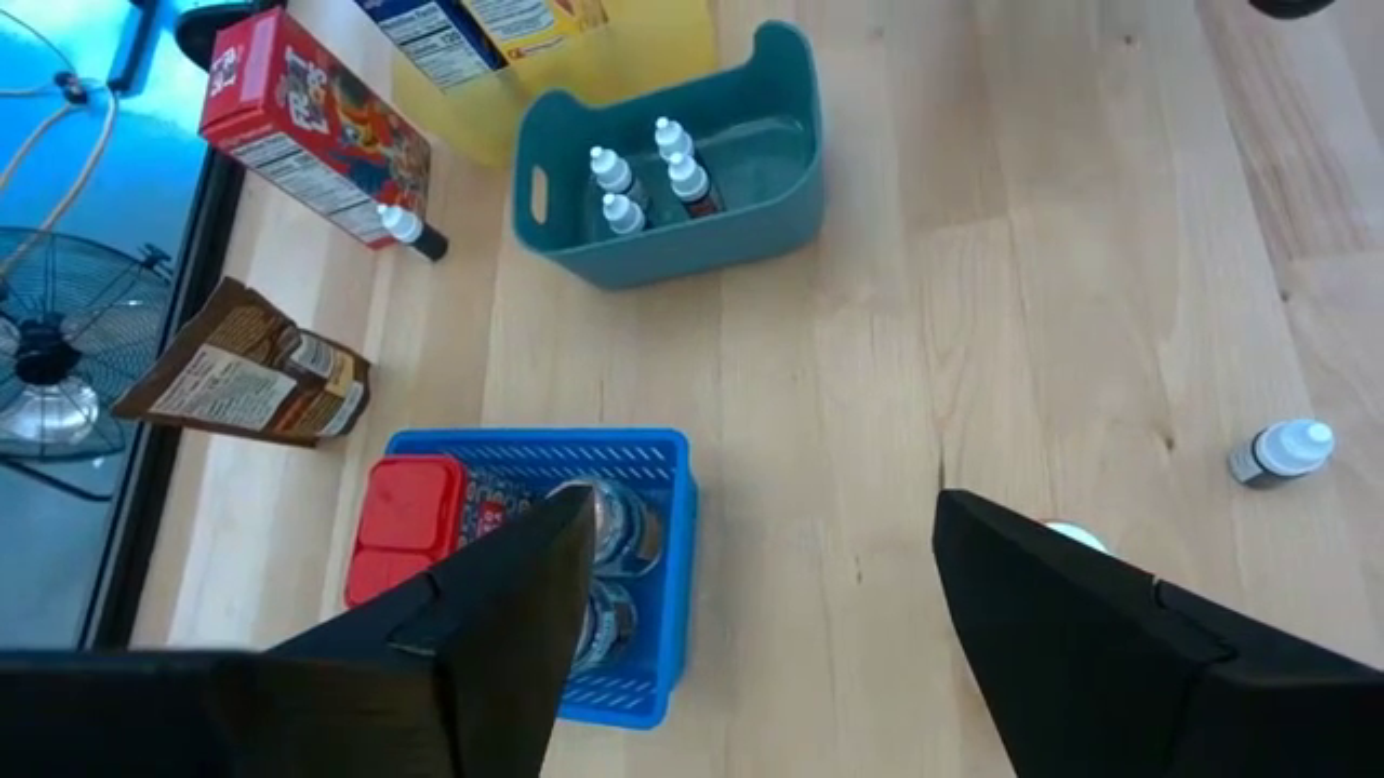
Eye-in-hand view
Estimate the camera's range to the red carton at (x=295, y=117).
Maybe 362 mm.
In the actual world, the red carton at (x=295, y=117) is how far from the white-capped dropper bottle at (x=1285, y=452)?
That's roughly 458 mm.
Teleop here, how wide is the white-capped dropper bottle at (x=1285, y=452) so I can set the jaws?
Probably around 18 mm.
